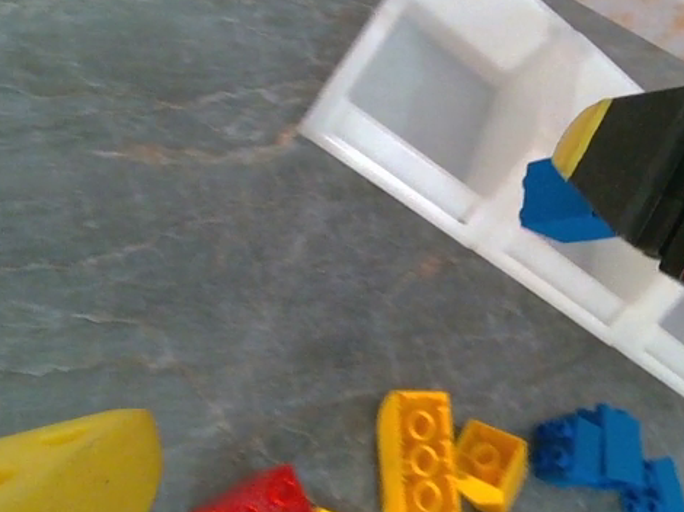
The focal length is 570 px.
> how should u move the fingers to reach the yellow lego @ (421, 495) (side, height, depth)
[A] left by 0.006 m, then down by 0.159 m, then forward by 0.116 m
[B] left by 0.006 m, then up by 0.159 m, then forward by 0.116 m
[A] left by 0.006 m, then down by 0.159 m, then forward by 0.116 m
